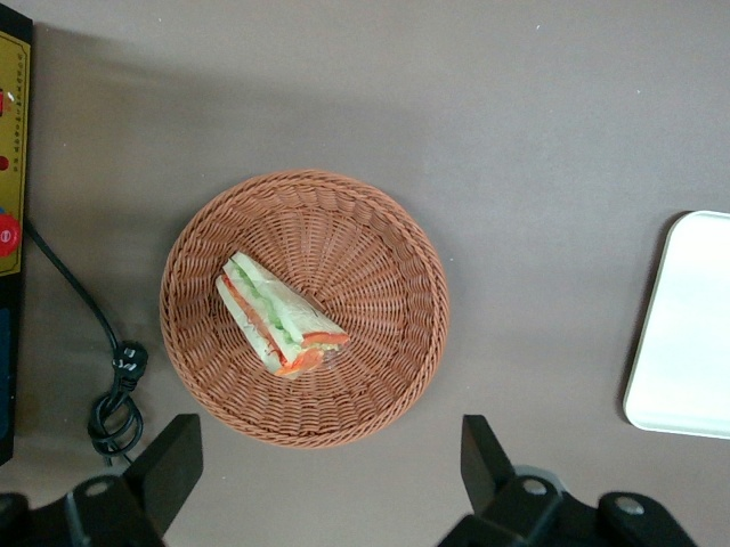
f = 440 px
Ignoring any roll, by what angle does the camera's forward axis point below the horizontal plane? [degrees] 80°
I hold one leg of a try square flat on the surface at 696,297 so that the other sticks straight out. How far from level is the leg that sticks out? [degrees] 89°
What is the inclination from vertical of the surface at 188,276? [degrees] 31°
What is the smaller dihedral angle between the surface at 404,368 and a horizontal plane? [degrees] 61°
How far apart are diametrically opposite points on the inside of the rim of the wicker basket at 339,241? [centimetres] 27.3 centimetres
